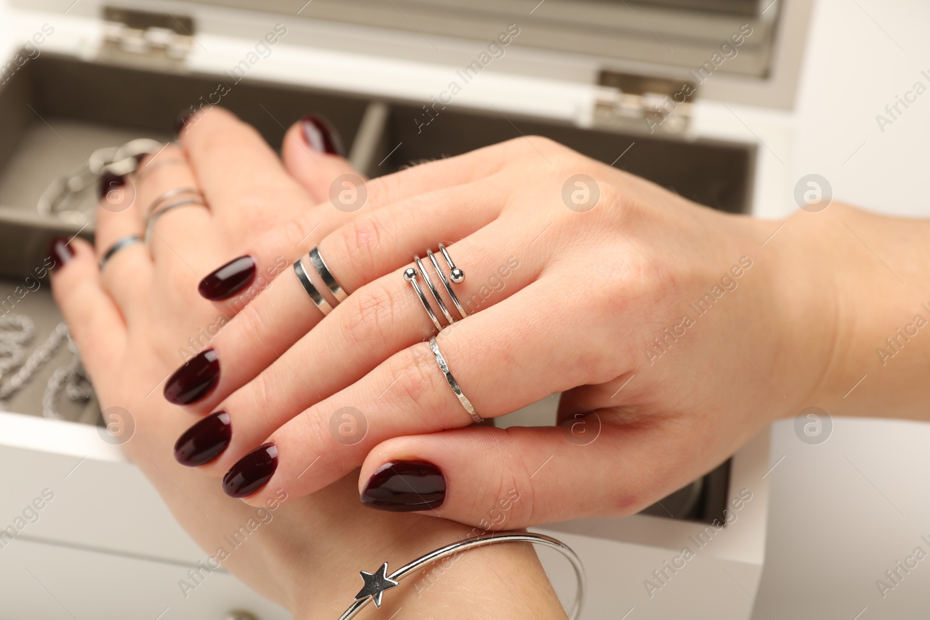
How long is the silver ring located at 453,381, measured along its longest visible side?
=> 1.9 centimeters
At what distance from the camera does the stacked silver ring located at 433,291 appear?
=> 25.1 centimeters
